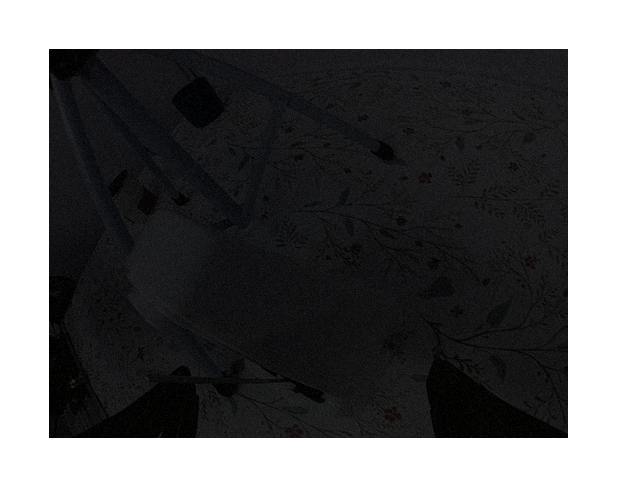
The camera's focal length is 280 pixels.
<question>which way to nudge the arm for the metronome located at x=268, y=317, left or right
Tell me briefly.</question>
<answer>Easy: left.</answer>
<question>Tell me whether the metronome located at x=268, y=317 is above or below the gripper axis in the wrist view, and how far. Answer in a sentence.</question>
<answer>Shift 0.029 metres up to line up.</answer>
